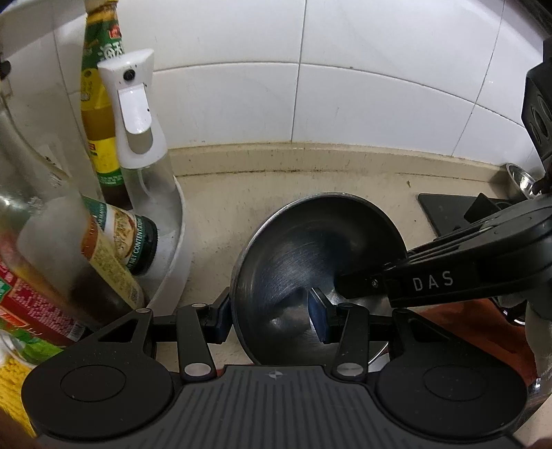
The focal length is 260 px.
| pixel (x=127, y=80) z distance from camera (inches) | 5.5 |
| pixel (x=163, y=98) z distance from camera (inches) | 11.0 |
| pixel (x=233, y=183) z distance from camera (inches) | 14.3 |
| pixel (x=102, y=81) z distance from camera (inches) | 5.3 |
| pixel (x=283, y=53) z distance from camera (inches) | 10.1 |
